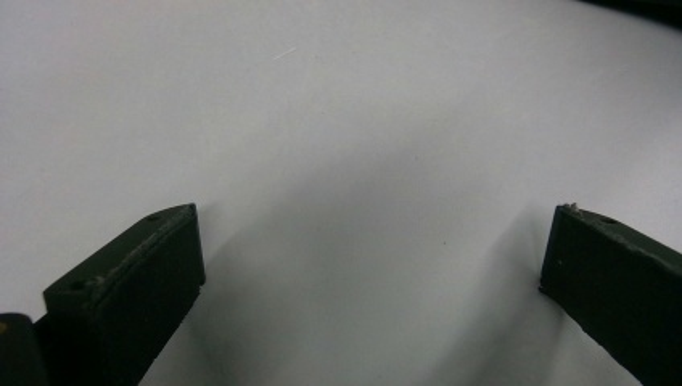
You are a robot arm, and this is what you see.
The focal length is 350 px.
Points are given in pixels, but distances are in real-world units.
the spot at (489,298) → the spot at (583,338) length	2.3 cm
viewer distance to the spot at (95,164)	12.0 cm
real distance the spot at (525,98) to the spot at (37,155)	17.7 cm
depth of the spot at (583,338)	8.6 cm
